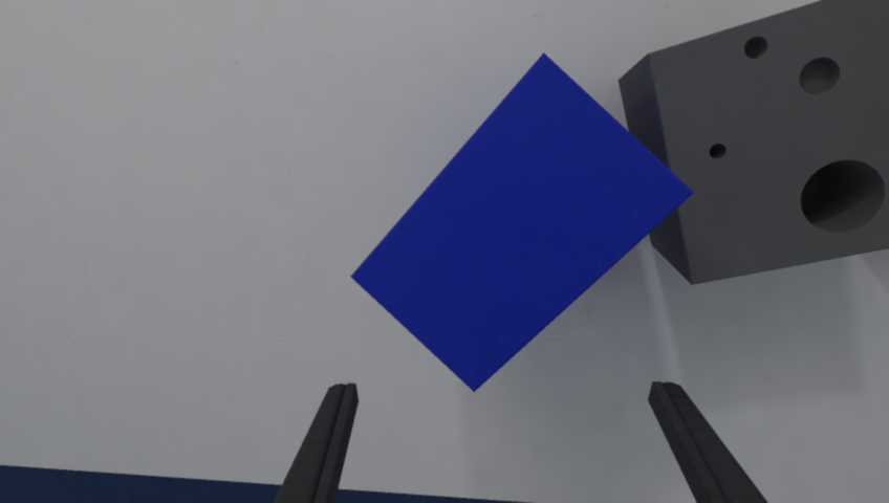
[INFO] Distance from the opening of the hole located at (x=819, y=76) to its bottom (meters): 0.006
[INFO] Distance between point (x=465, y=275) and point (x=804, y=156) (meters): 0.126
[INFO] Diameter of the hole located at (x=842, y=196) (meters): 0.025
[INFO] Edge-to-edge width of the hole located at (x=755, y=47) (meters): 0.007
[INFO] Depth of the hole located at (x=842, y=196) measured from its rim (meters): 0.041
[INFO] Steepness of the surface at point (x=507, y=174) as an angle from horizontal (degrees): 0
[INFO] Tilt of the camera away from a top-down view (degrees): 18
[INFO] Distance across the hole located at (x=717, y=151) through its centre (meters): 0.005
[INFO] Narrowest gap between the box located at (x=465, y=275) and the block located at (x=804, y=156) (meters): 0.007
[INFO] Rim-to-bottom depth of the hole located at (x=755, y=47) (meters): 0.006
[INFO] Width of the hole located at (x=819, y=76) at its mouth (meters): 0.012
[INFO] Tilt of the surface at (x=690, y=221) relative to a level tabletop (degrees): 0
